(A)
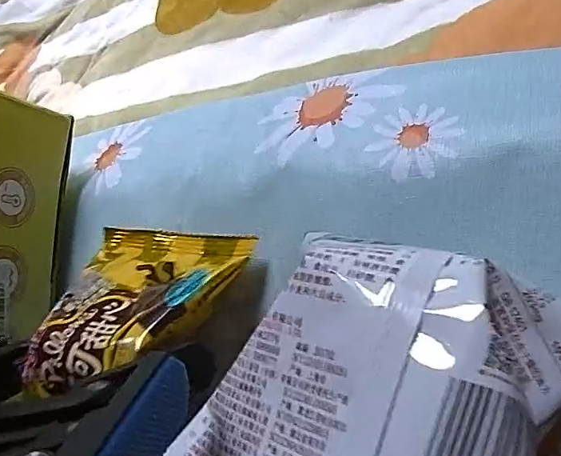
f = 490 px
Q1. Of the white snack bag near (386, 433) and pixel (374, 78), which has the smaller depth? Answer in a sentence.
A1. Pretty sure it's the white snack bag near (386, 433).

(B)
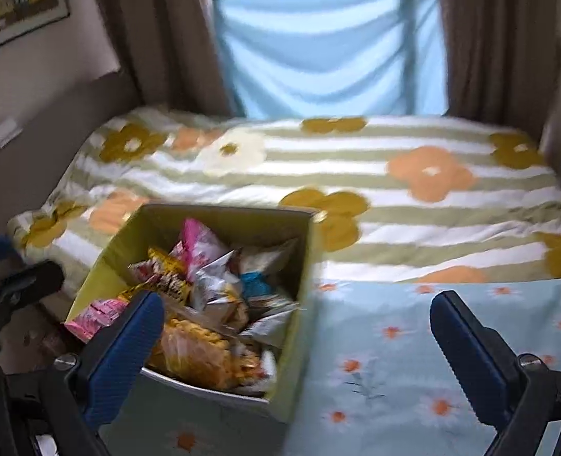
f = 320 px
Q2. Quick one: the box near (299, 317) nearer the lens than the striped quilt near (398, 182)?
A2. Yes.

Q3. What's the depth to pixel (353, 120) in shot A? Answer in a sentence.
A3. It's roughly 19.6cm from the lens.

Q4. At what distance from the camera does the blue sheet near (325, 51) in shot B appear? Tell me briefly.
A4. Roughly 131.7cm.

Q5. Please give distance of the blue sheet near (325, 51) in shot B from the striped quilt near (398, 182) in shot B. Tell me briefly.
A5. Somewhere around 80.3cm.

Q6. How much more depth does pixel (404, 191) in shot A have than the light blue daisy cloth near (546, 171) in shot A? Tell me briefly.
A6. Approximately 2.7cm.

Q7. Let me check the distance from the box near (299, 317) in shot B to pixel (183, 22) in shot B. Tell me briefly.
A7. 144.6cm or so.

